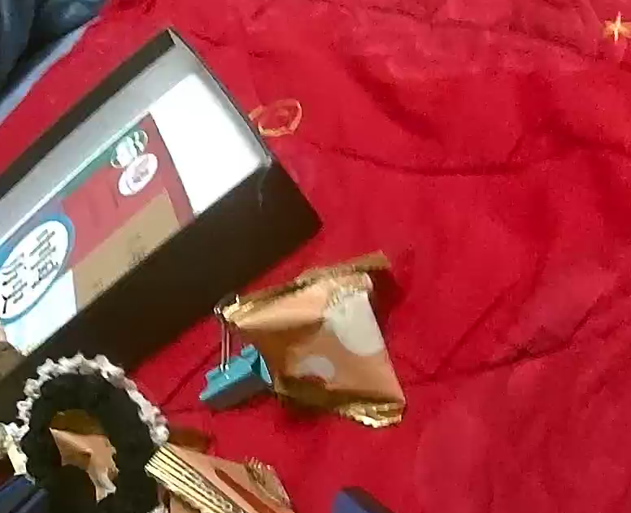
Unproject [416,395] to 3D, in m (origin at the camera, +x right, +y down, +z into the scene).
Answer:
(0.033, 0.043, 0.189)

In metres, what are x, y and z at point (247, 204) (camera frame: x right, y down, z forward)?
(-0.026, -0.021, 0.237)

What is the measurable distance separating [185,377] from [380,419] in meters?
0.094

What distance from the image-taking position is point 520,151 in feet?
0.752

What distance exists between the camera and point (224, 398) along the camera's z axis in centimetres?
22.4

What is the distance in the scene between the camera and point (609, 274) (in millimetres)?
170

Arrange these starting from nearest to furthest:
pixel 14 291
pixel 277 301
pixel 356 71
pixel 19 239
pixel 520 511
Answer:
pixel 520 511 < pixel 277 301 < pixel 356 71 < pixel 14 291 < pixel 19 239

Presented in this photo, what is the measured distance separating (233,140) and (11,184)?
19.2 cm

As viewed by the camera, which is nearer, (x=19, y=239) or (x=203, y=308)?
(x=203, y=308)

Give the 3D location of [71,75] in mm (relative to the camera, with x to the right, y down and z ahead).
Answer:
(-239, -193, 569)

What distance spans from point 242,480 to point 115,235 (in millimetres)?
201

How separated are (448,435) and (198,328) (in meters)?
0.127

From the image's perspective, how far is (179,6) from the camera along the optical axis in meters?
0.533

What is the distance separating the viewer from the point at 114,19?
2.002 ft

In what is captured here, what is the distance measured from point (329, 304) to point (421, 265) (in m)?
0.047

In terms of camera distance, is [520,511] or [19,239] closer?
[520,511]

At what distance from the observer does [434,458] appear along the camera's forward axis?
17.1cm

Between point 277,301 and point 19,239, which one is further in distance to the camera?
point 19,239

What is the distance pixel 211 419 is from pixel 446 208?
123 millimetres

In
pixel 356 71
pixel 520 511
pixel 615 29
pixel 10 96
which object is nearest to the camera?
pixel 520 511

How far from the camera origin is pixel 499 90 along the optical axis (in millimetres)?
250

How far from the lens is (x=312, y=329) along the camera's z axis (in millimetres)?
187

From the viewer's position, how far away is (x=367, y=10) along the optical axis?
347 millimetres
